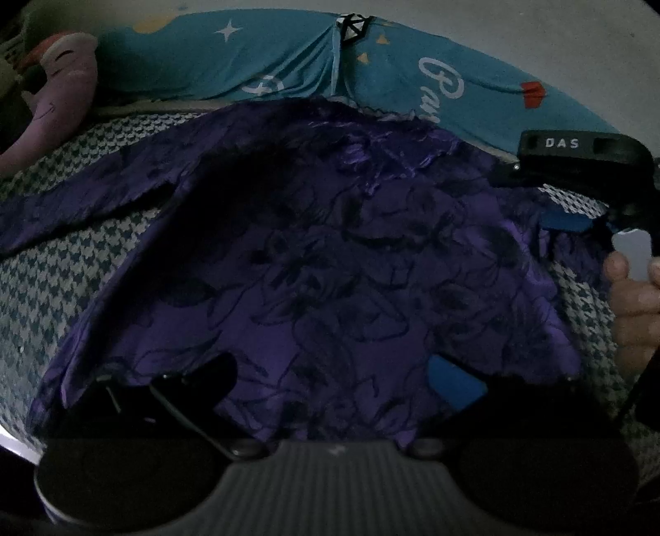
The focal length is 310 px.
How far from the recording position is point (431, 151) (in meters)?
0.35

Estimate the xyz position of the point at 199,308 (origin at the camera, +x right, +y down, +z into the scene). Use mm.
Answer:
(-107, 19, 223)

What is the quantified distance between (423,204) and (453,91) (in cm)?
25.5

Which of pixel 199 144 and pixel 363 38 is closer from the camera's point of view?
pixel 199 144

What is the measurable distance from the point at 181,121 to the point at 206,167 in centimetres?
21.9

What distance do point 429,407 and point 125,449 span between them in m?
0.19

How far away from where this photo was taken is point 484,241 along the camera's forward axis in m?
0.31

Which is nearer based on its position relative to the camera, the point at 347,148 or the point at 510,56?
the point at 347,148

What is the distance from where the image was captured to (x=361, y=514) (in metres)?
0.04

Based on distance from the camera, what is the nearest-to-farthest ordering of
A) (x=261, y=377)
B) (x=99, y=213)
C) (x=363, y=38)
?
(x=261, y=377) → (x=99, y=213) → (x=363, y=38)

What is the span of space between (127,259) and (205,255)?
71 millimetres

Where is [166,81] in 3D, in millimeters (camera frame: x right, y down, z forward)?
(-305, -362, 397)

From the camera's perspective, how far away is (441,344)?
234 mm

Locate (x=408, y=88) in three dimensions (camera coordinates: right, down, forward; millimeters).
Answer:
(114, -309, 405)

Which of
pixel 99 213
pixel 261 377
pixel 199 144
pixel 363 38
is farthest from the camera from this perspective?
pixel 363 38

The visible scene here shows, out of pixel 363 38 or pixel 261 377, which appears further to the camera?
pixel 363 38

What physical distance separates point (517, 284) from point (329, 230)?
204mm

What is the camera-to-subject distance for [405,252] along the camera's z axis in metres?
0.29

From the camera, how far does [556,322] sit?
25.2 cm

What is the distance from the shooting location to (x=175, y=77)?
39.5cm

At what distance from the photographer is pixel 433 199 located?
324 millimetres

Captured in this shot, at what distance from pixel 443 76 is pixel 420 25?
0.412ft

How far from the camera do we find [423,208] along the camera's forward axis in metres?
0.32
